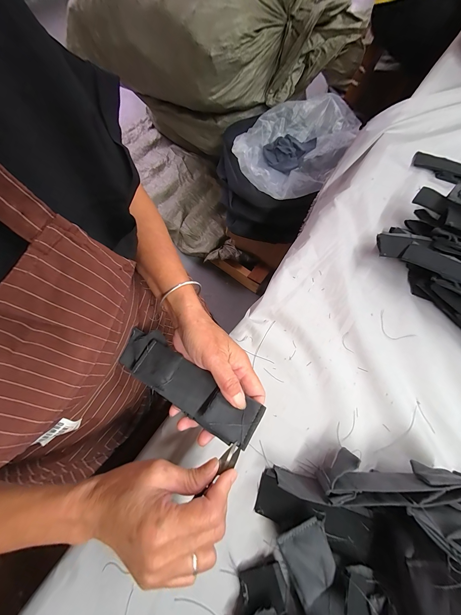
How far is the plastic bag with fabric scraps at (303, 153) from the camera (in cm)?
79.8
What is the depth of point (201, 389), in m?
0.26
